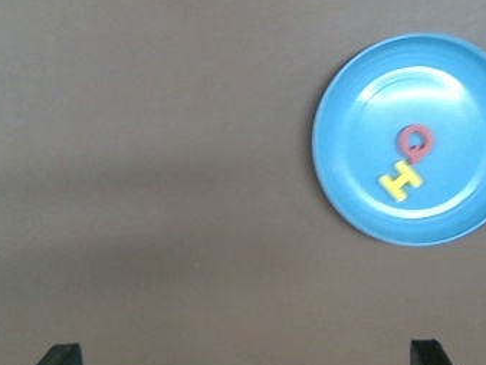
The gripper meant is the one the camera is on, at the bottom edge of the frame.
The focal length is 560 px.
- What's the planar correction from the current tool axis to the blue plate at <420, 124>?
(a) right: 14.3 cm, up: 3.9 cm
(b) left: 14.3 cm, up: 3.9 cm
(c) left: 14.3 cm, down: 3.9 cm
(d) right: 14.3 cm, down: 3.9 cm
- a
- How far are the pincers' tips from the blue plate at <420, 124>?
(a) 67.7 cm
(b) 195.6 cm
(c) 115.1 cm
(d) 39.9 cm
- d
